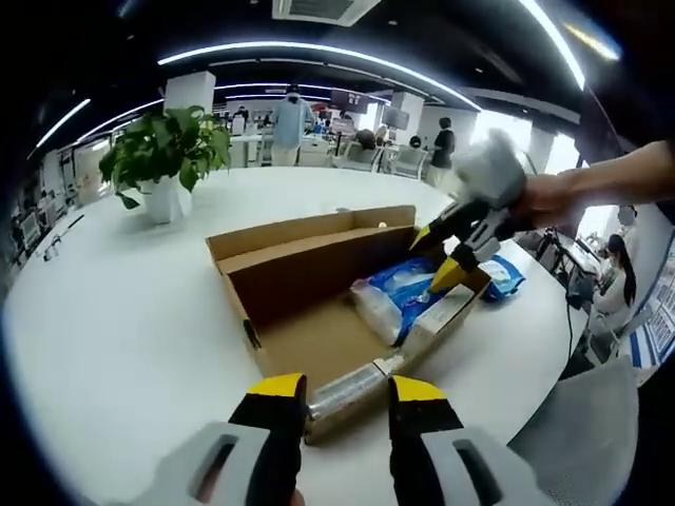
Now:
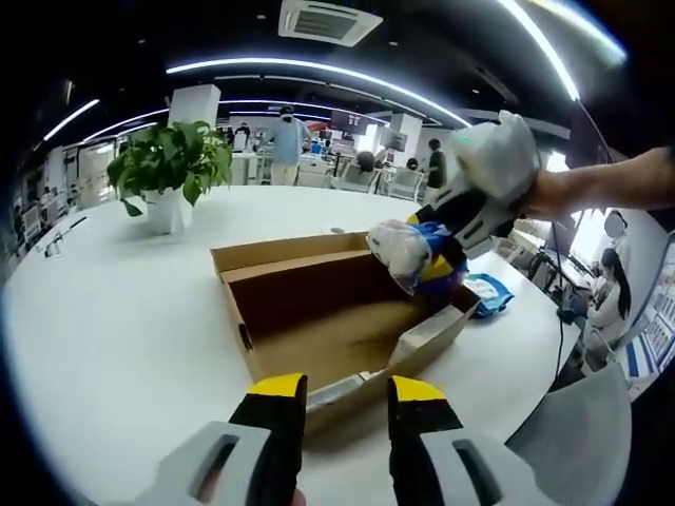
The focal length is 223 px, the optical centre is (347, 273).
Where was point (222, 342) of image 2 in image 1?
[225, 333]
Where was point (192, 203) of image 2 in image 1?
[190, 190]
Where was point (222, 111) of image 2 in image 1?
[218, 96]
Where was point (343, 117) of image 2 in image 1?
[342, 96]
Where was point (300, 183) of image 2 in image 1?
[301, 164]
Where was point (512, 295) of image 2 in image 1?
[523, 278]
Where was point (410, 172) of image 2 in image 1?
[413, 150]
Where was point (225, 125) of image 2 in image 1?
[222, 111]
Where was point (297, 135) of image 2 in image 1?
[300, 116]
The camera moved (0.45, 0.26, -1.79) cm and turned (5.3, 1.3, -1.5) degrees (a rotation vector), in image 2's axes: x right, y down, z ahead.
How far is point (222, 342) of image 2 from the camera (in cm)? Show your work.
In image 1: (225, 333)
Lens distortion: too large to triangulate
Estimated depth ≈ 24.2 cm
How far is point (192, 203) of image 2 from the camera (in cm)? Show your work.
In image 1: (190, 190)
Lens distortion: too large to triangulate
Estimated depth ≈ 38.1 cm
